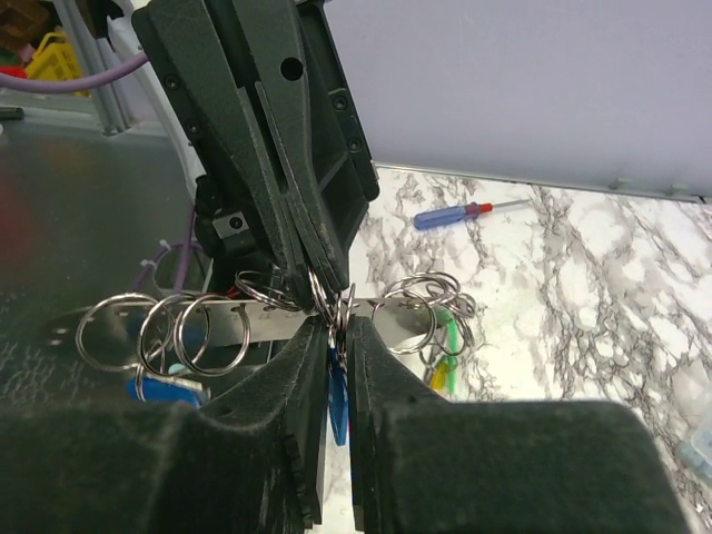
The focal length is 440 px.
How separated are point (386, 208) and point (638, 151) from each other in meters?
0.443

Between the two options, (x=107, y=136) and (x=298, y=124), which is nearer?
(x=298, y=124)

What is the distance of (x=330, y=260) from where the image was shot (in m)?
0.132

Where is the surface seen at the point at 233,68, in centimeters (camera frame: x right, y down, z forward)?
(-4.5, -7.2, 15.4)

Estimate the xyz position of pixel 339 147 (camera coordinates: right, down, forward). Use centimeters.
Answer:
(-0.8, -5.2, 18.3)

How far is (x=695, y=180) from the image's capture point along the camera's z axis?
2.479 ft

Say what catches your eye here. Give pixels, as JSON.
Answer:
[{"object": "blue key", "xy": [337, 406]}]

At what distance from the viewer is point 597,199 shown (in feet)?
2.265

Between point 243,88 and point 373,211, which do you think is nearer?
point 243,88

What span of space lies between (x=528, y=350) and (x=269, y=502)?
0.491m

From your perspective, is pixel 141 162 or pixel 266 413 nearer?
pixel 266 413

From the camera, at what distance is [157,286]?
501mm

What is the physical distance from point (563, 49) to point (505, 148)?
0.545ft

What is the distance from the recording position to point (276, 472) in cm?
6.2

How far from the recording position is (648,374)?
0.498m

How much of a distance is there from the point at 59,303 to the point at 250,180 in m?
0.453

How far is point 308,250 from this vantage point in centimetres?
13.2

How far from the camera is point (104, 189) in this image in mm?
591
